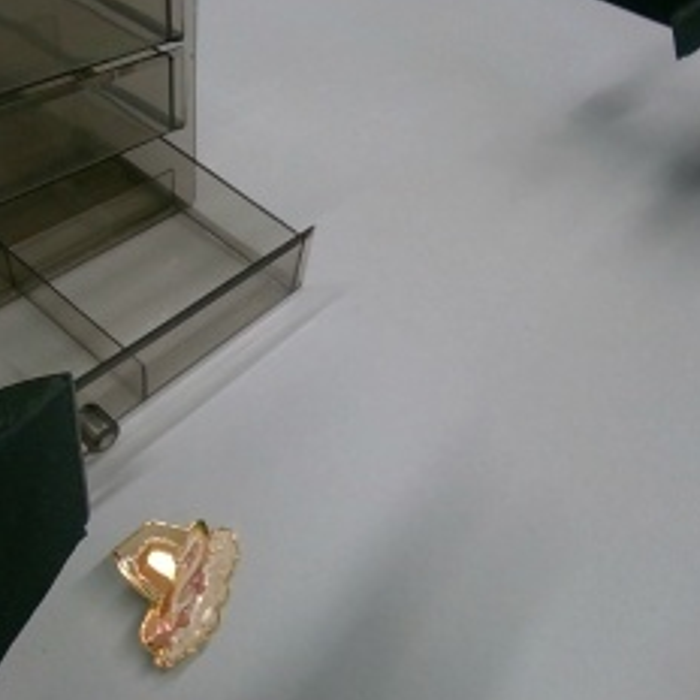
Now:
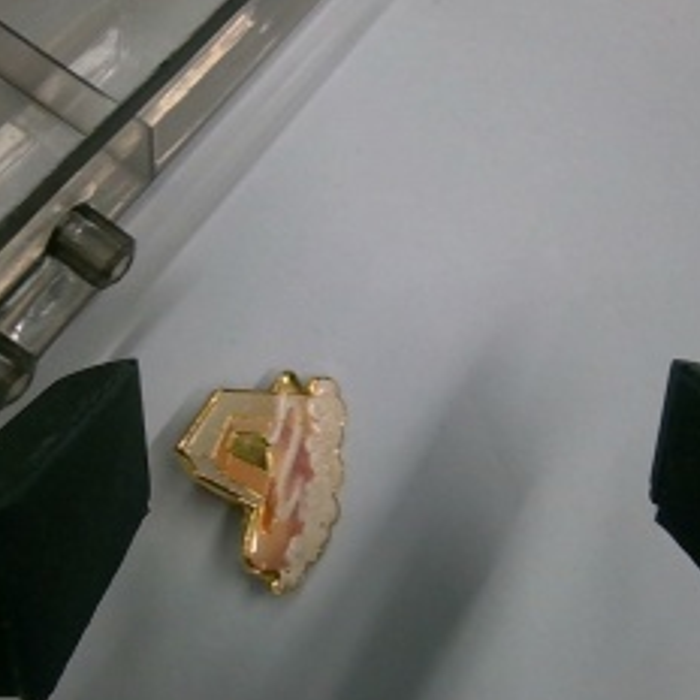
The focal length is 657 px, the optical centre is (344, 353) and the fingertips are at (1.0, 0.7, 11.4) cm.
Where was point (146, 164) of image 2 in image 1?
[140, 387]
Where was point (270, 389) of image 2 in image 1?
[185, 528]
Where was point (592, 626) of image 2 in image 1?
out of view
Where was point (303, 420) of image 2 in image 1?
[203, 552]
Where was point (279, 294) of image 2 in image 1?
[210, 475]
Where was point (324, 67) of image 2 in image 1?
[273, 342]
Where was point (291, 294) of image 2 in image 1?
[218, 476]
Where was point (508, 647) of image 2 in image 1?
out of view
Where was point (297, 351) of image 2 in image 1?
[213, 513]
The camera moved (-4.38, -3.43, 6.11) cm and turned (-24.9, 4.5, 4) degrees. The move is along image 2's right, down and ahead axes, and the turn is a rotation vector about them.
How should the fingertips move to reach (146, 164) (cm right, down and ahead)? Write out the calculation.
In image 1: (140, 387)
Lens distortion: small
Corrected for the turn = (140, 387) rotated by (24.9, -4.5, -4) degrees = (56, 103)
Shift in x = 56 - 146 = -90 px
Pixels from centre = 56 - 344 = -288 px
Depth = (focal length * move right - pixels from centre * move ahead) / shift = (657 * (-4.38) - (-288) * 6.11) / (-90) = (-2877.66 - (-1759.68)) / (-90) = -1117.98 / (-90) = 12.4 cm
Right of the camera = (x - centre x) * depth / focal length = (146 - 344) * 12.4 / 657 = -3.7 cm
Down from the camera = (y - centre y) * depth / focal length = (164 - 353) * 12.4 / 657 = -3.6 cm
From the fingertips = (right, down, depth) - fingertips = (-3.7, -3.6, 12.4) - (1.0, 0.7, 11.4) = (-4.7, -4.3, 1.0) cm
Would closing now pinch that exact spot? no
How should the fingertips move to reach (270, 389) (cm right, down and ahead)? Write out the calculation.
In image 1: (185, 528)
Lens distortion: small
Corrected for the turn = (185, 528) rotated by (24.9, -4.5, -4) degrees = (135, 251)
Shift in y = 251 - 389 = -138 px
Pixels from centre = 251 - 353 = -102 px
Depth = (focal length * move down - pixels from centre * move ahead) / shift = (657 * (-3.43) - (-102) * 6.11) / (-138) = (-2253.51 - (-623.22)) / (-138) = -1630.29 / (-138) = 11.8 cm
Right of the camera = (x - centre x) * depth / focal length = (270 - 344) * 11.8 / 657 = -1.3 cm
Down from the camera = (y - centre y) * depth / focal length = (389 - 353) * 11.8 / 657 = 0.6 cm
From the fingertips = (right, down, depth) - fingertips = (-1.3, 0.6, 11.8) - (1.0, 0.7, 11.4) = (-2.3, -0.1, 0.4) cm
Would closing now pinch that exact spot? maybe
